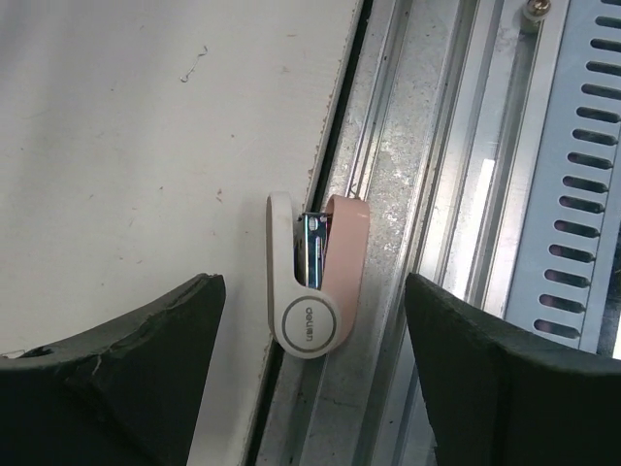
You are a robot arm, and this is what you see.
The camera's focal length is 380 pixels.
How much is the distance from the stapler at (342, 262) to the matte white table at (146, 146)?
About 11.3cm apart.

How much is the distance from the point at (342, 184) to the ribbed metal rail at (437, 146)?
About 4.7cm apart.

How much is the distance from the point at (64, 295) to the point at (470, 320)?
About 17.9cm apart.

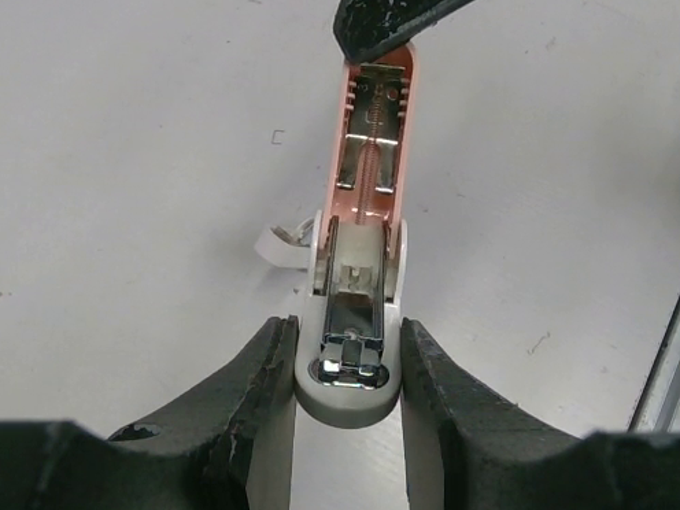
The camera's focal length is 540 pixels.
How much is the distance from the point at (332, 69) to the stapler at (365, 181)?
About 32.5cm apart.

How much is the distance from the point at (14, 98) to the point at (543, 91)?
About 43.5cm apart.

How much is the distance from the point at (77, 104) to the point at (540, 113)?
About 37.6cm apart.

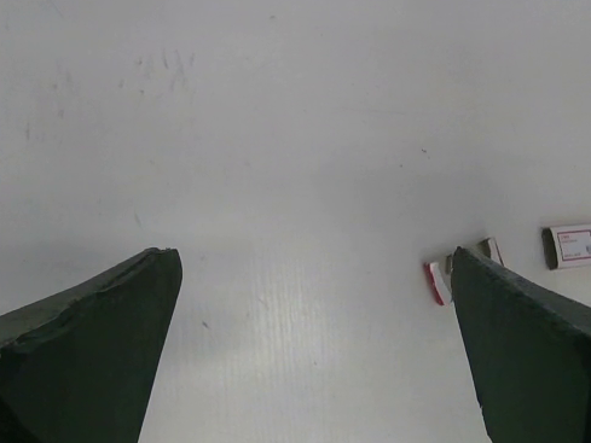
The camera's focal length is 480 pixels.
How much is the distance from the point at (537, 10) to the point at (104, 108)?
About 43.6cm apart.

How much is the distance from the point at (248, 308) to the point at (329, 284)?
About 6.7cm apart.

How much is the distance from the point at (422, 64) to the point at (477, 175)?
About 11.5cm apart.

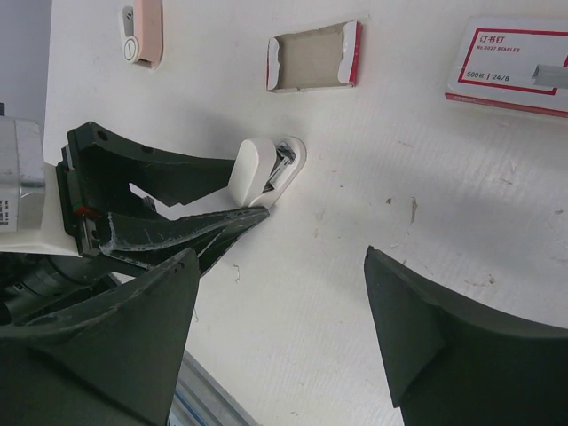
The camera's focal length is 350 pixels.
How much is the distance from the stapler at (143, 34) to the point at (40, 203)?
About 24.5cm apart.

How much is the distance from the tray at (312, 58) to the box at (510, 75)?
About 12.8cm apart.

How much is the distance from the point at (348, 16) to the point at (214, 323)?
About 28.4cm apart.

